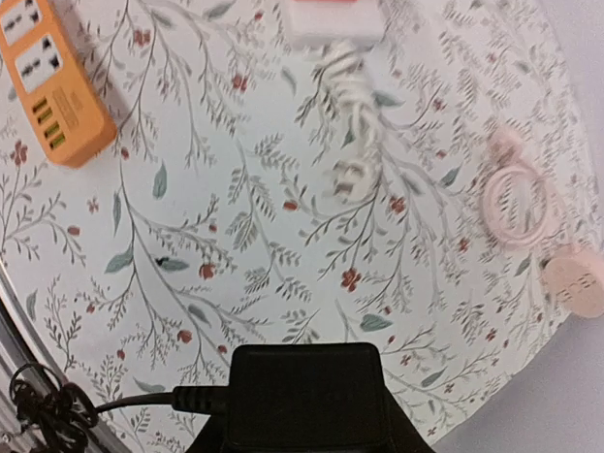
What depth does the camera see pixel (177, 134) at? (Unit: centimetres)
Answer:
Roughly 22.3 cm.
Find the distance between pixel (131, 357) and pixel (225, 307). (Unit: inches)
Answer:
Roughly 3.6 in.
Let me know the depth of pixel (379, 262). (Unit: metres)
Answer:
Roughly 0.277 m.
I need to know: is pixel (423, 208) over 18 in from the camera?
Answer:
Nope.
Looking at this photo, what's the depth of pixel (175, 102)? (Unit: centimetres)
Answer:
Roughly 22.0 cm.
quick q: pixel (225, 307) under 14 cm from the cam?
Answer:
Nope.
